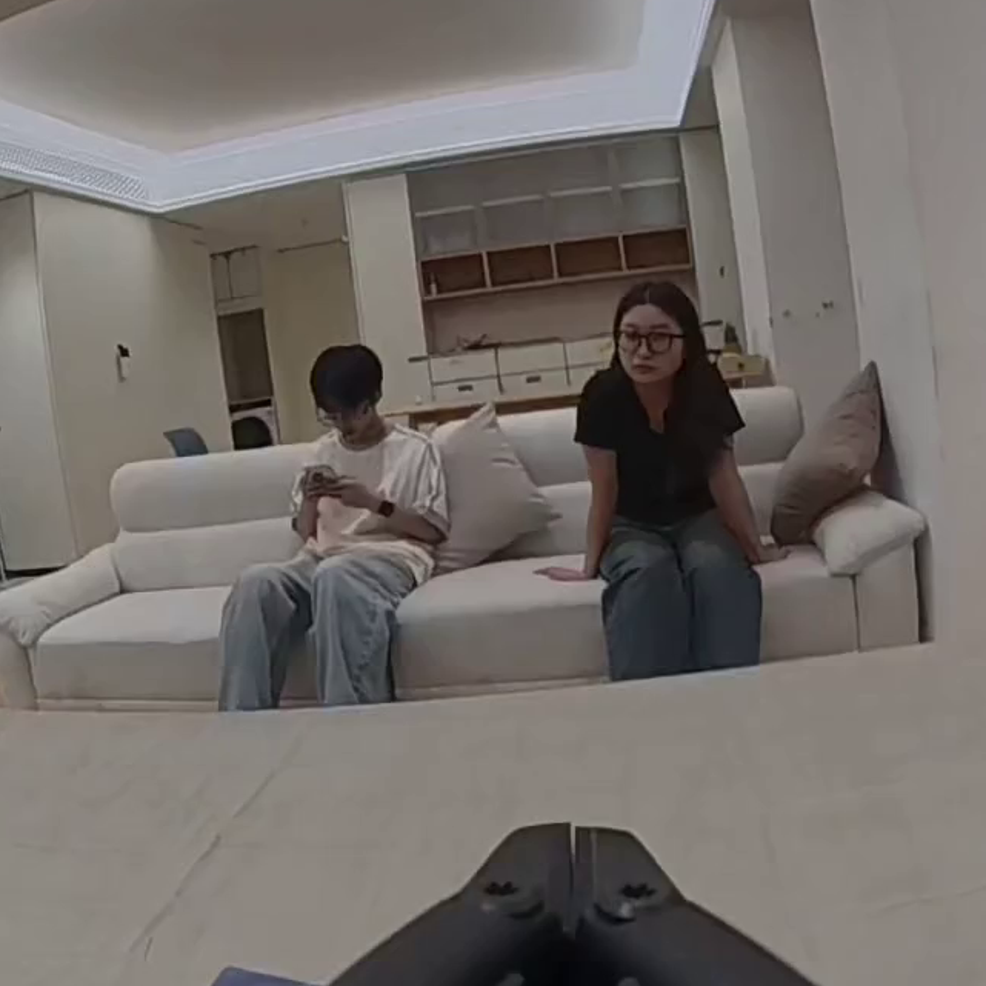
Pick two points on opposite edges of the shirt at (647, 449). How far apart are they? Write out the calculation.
Actual span ≈ 34.5 cm
Edges: (575, 435), (714, 462)
Span in pixels = √((714 − 575)² + (462 − 435)²) = 142 px
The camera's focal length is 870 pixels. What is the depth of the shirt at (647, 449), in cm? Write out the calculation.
Depth = focal length × actual span ÷ span in pixels = 870 × 34.5 ÷ 142 = 211.4 cm
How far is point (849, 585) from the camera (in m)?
1.988
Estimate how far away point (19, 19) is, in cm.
290.9
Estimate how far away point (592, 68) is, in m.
5.004
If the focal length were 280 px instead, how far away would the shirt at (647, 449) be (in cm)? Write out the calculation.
Depth = focal length × actual span ÷ span in pixels = 280 × 34.5 ÷ 142 = 68.0 cm
